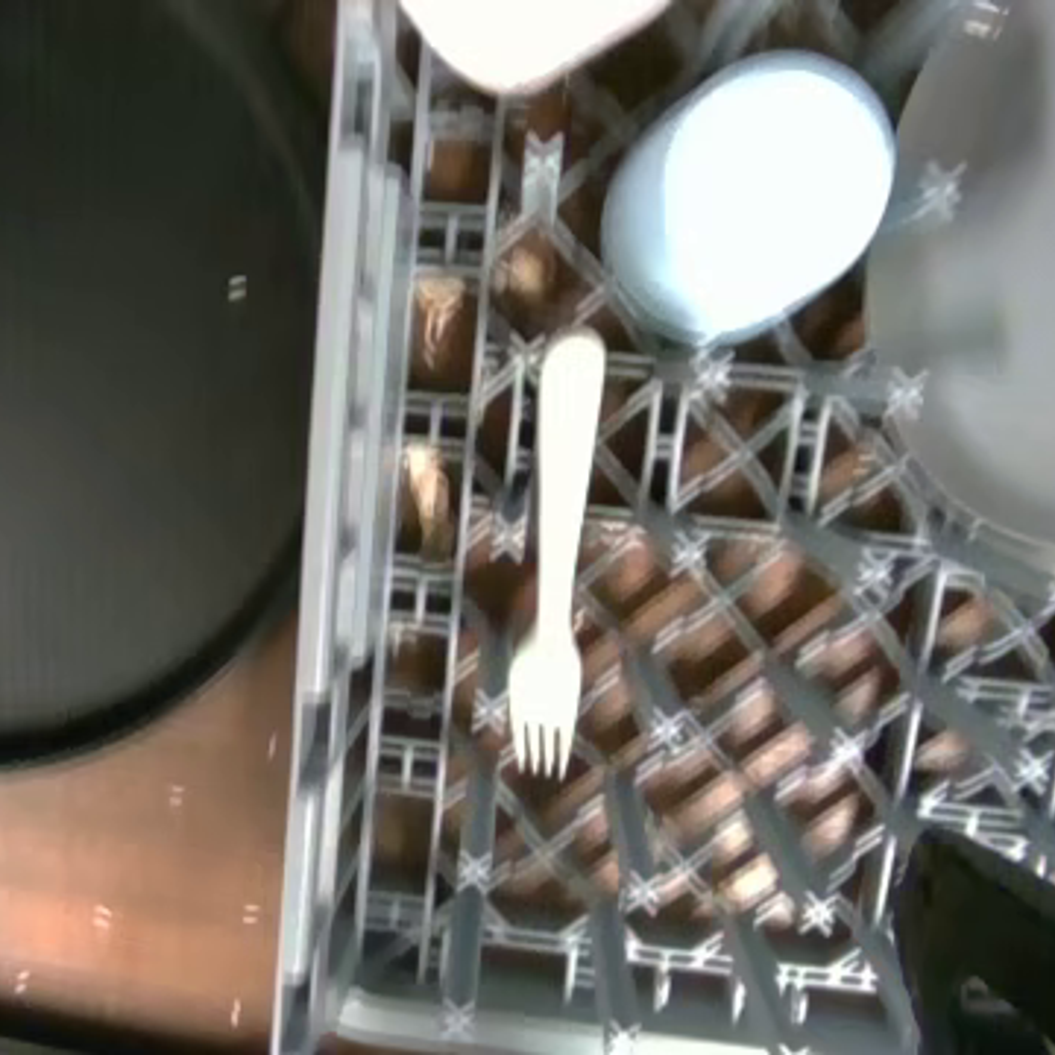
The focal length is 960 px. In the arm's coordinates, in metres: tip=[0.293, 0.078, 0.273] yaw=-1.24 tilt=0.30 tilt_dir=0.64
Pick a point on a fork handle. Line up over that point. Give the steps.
Fork handle: at (578, 353)
Spot straight below the gripper: (493, 521)
Error right in the picture: about 0.028 m
Error up in the picture: about 0.061 m
Picture right, in the arm's axes = (cos(yaw), sin(yaw)) = (cos(-1.24), sin(-1.24)) = (0.325, -0.946)
Picture up, in the arm's axes = (-sin(yaw), cos(yaw)) = (0.946, 0.325)
Move = error right * picture right + error up * picture up = 0.028 * (0.325, -0.946) + 0.061 * (0.946, 0.325) = (0.067, -0.007) m
Target = tip + move = (0.293, 0.078) + (0.067, -0.007) = (0.360, 0.071) m
Length of the move = sqrt(0.067^2 + (-0.007)^2) = 0.067 m
Already lined up (within 0.02 m)? 0.067 >= 0.02, so no
